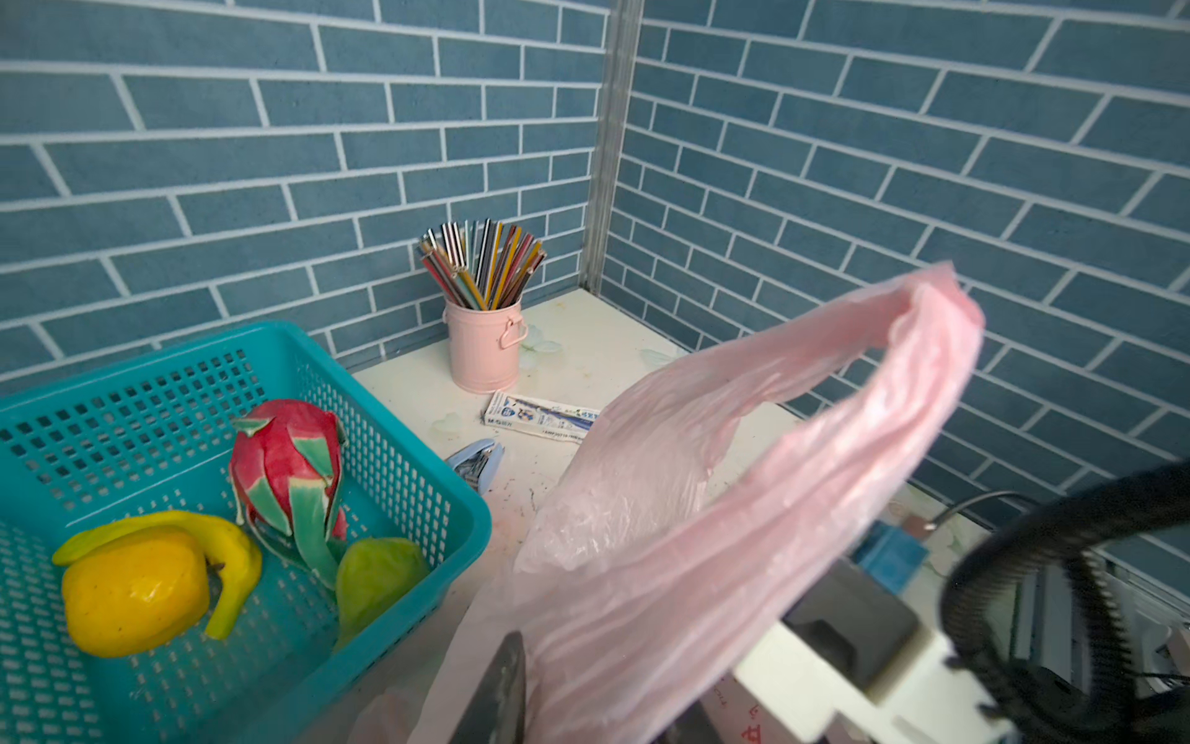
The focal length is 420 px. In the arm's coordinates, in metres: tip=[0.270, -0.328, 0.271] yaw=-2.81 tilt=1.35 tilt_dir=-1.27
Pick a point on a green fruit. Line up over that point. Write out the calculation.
Green fruit: at (382, 566)
Where the gripper would land: below the picture
Error right in the picture: about -0.110 m
Error up in the picture: about 0.123 m
Picture right, in the arm's axes = (cos(yaw), sin(yaw)) = (cos(-2.81), sin(-2.81)) = (-0.946, -0.326)
Picture up, in the arm's axes = (-sin(yaw), cos(yaw)) = (0.326, -0.946)
Move = error right * picture right + error up * picture up = -0.110 * (-0.946, -0.326) + 0.123 * (0.326, -0.946) = (0.144, -0.080) m
Goal = tip + move = (0.270, -0.328) + (0.144, -0.080) = (0.414, -0.408) m
Length of the move = sqrt(0.144^2 + (-0.080)^2) = 0.165 m
Already lined up (within 0.02 m)? 0.165 >= 0.02, so no
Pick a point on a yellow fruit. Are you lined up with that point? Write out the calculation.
Yellow fruit: at (134, 590)
Where the gripper would land: below the picture
Error right in the picture: about -0.258 m
Error up in the picture: about 0.099 m
Picture right, in the arm's axes = (cos(yaw), sin(yaw)) = (cos(-2.81), sin(-2.81)) = (-0.946, -0.326)
Picture up, in the arm's axes = (-sin(yaw), cos(yaw)) = (0.326, -0.946)
Move = error right * picture right + error up * picture up = -0.258 * (-0.946, -0.326) + 0.099 * (0.326, -0.946) = (0.276, -0.010) m
Goal = tip + move = (0.270, -0.328) + (0.276, -0.010) = (0.546, -0.338) m
Length of the move = sqrt(0.276^2 + (-0.010)^2) = 0.276 m
Lined up (within 0.02 m)? 0.276 >= 0.02, so no
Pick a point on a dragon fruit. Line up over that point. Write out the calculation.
Dragon fruit: at (287, 453)
Where the gripper would land: below the picture
Error right in the picture: about -0.212 m
Error up in the picture: about 0.204 m
Picture right, in the arm's axes = (cos(yaw), sin(yaw)) = (cos(-2.81), sin(-2.81)) = (-0.946, -0.326)
Picture up, in the arm's axes = (-sin(yaw), cos(yaw)) = (0.326, -0.946)
Move = error right * picture right + error up * picture up = -0.212 * (-0.946, -0.326) + 0.204 * (0.326, -0.946) = (0.267, -0.124) m
Goal = tip + move = (0.270, -0.328) + (0.267, -0.124) = (0.537, -0.452) m
Length of the move = sqrt(0.267^2 + (-0.124)^2) = 0.294 m
Already lined up (within 0.02 m)? 0.294 >= 0.02, so no
